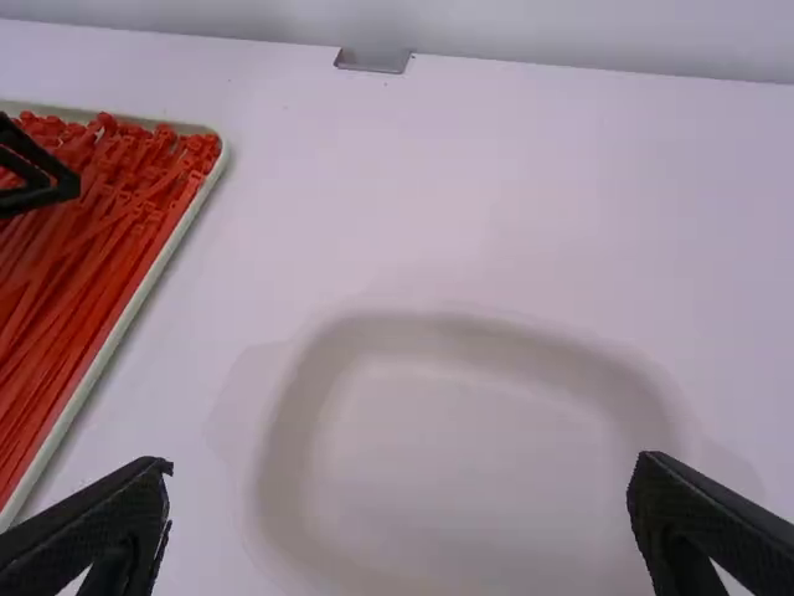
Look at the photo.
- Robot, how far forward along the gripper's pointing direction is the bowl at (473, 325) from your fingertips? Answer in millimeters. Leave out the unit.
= 151
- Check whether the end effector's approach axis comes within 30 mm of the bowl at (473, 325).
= no
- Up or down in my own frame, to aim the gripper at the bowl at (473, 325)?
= down
